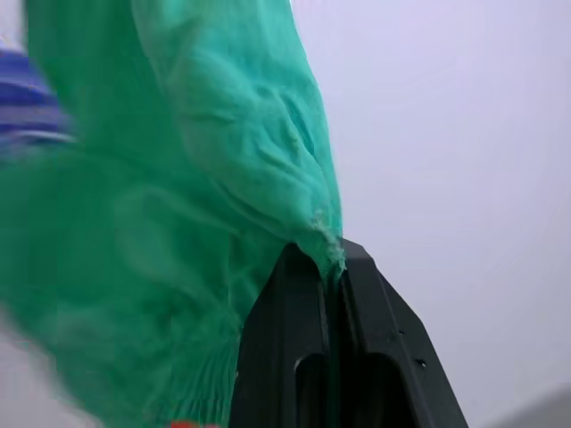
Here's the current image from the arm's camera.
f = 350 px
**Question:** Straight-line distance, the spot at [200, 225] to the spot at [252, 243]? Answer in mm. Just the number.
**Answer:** 21

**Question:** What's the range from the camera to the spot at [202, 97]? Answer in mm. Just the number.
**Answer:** 84

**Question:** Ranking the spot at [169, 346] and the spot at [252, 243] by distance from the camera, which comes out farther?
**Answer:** spot at [169, 346]

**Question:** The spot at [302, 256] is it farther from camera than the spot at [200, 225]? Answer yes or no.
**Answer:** No

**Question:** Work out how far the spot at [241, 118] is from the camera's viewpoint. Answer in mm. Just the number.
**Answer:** 83

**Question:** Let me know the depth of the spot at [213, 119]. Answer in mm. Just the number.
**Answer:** 83

